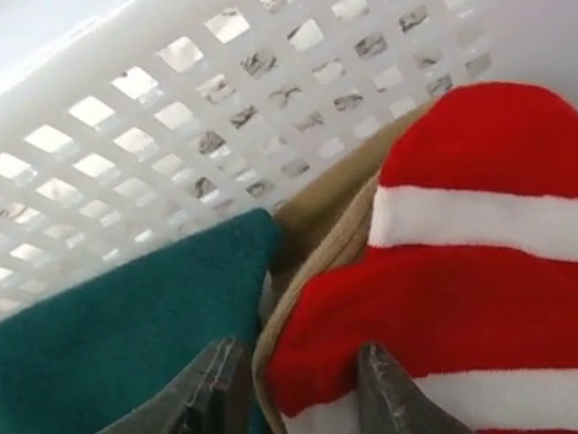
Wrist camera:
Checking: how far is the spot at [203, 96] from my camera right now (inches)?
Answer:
approx. 5.8 in
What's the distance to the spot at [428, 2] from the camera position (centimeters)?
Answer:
approx. 14.7 cm
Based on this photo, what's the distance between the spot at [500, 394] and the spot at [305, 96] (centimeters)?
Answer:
approx. 7.7 cm
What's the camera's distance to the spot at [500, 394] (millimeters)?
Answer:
approx. 136 mm
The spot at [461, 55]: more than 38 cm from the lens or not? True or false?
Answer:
false
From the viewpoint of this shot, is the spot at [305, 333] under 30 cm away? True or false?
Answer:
true
